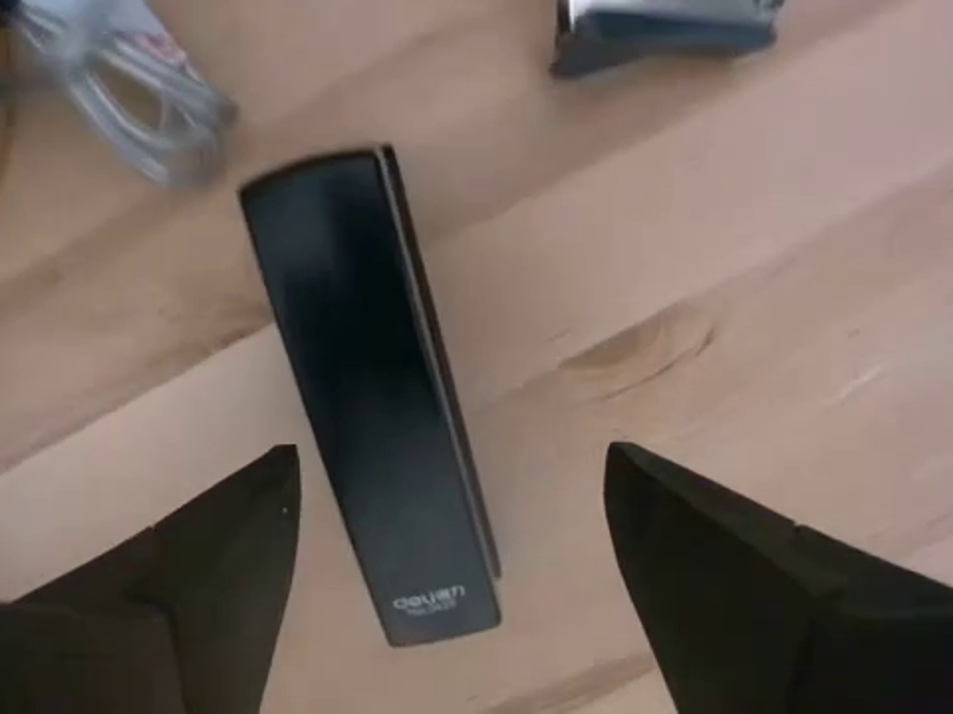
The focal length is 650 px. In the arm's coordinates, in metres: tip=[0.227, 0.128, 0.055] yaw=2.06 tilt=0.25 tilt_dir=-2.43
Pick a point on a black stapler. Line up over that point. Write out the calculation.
Black stapler: pixel (370, 387)
Spot straight below the gripper: (455, 441)
Error right in the picture ≈ -0.017 m
Error up in the picture ≈ 0.011 m
Picture right, in the arm's axes = (cos(yaw), sin(yaw)) = (cos(2.06), sin(2.06)) = (-0.470, 0.883)
Picture up, in the arm's axes = (-sin(yaw), cos(yaw)) = (-0.883, -0.470)
Move = error right · picture right + error up · picture up = -0.017 · (-0.470, 0.883) + 0.011 · (-0.883, -0.470) = (-0.002, -0.020) m
Target = tip + move = (0.227, 0.128) + (-0.002, -0.020) = (0.225, 0.108) m
Length of the move = √((-0.002)² + (-0.020)²) = 0.02010 m
Already lined up (within 0.02 m)? 0.02010 ≥ 0.02, so no
